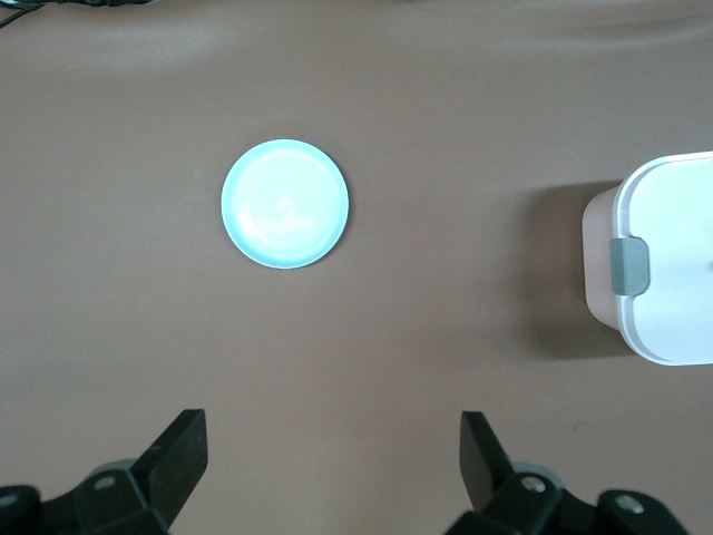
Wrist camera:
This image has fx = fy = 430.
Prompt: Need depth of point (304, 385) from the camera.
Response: ~0.66 metres.

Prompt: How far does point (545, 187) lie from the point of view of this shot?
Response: ~0.63 metres.

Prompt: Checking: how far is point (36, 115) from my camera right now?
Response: ~0.64 metres.

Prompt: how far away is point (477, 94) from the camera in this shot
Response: ~0.62 metres.

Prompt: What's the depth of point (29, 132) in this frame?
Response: ~0.65 metres.

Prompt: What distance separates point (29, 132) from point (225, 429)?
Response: ~0.54 metres.

